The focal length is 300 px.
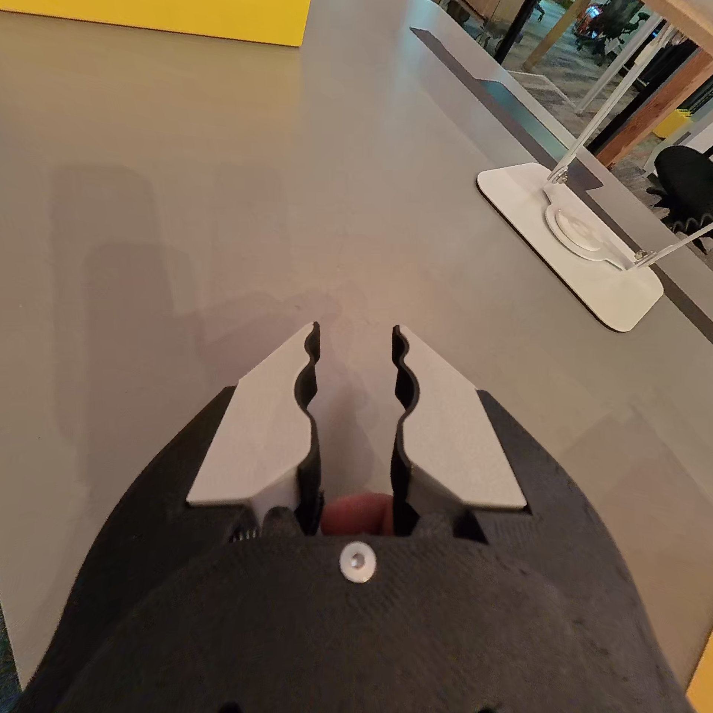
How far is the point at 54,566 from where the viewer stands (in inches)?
4.21

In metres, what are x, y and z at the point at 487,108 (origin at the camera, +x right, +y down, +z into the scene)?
(0.194, -0.366, 0.441)

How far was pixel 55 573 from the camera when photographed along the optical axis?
106 millimetres

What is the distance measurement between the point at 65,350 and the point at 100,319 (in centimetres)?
2.0

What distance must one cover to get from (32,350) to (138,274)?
0.058 meters

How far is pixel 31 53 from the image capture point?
0.206 meters

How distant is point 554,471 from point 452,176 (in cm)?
33.9

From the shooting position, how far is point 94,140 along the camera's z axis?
0.631 ft

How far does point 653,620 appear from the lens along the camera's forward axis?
171mm

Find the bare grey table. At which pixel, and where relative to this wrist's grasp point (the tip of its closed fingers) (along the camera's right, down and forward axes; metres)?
(231, 193), offset (-0.089, -0.100, 0.058)

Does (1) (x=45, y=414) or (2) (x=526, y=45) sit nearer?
(1) (x=45, y=414)

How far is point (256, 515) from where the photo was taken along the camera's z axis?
0.064 metres

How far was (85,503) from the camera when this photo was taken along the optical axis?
117 millimetres

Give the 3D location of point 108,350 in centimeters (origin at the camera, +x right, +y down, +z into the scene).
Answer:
(-11.8, -0.3, 14.3)

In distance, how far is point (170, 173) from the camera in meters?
0.200

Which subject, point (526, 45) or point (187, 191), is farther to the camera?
point (526, 45)

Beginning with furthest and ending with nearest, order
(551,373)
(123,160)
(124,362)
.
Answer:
(551,373) > (123,160) > (124,362)

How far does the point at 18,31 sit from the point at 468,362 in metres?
0.395
